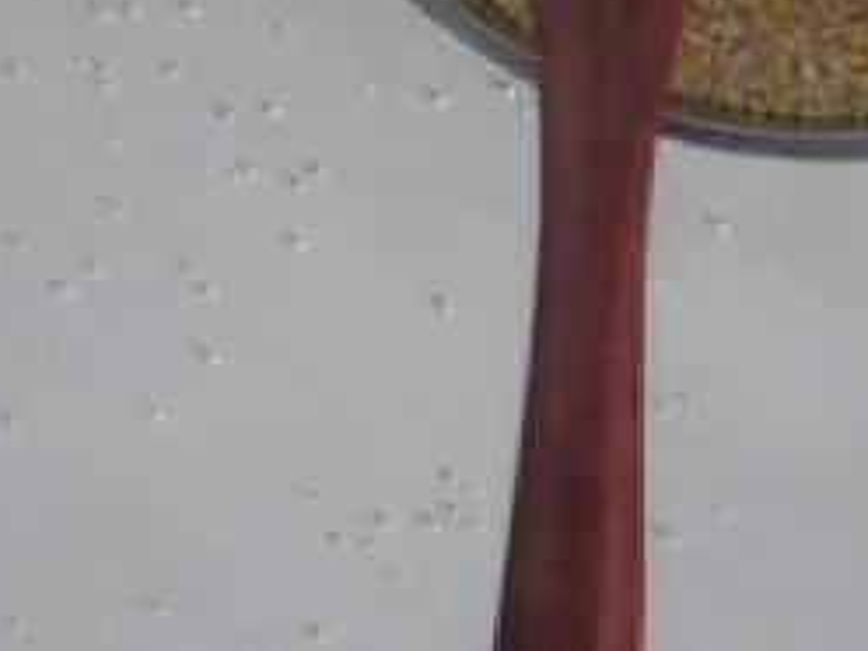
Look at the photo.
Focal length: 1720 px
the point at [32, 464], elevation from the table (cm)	0.0
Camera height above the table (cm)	24.8
